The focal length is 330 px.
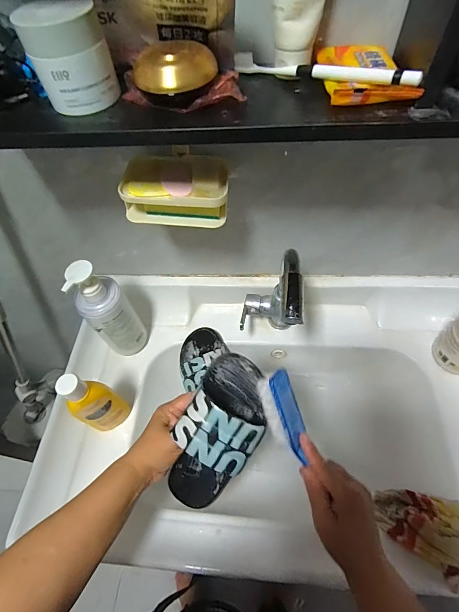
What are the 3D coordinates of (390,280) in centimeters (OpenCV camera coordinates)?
(31.9, -5.2, 65.5)

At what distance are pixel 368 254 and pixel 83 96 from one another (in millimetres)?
533

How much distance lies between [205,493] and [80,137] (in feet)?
1.53

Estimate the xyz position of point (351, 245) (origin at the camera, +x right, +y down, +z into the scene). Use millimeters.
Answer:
(229, -113, 618)

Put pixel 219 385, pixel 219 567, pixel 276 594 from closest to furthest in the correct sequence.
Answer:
1. pixel 219 385
2. pixel 219 567
3. pixel 276 594

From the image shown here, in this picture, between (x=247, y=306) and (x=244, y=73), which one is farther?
(x=247, y=306)

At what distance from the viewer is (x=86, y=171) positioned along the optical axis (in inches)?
19.83

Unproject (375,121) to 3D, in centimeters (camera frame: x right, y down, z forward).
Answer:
(12.8, -16.2, 28.7)

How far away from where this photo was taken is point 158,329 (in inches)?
27.93

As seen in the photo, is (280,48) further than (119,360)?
No

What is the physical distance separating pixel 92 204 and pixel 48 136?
25.4 centimetres

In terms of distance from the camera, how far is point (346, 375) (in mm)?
682

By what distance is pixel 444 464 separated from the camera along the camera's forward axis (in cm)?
54.2

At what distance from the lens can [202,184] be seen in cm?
40.5

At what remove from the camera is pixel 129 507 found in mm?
400

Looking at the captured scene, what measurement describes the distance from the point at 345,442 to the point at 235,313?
336mm

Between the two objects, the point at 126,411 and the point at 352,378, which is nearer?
the point at 126,411

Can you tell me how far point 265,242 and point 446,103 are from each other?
12.95 inches

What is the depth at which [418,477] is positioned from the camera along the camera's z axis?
1.861 feet

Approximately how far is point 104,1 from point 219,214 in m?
0.23

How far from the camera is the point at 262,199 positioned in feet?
1.70

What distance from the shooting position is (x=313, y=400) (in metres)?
0.71

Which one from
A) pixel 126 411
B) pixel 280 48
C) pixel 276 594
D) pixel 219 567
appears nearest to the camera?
pixel 280 48
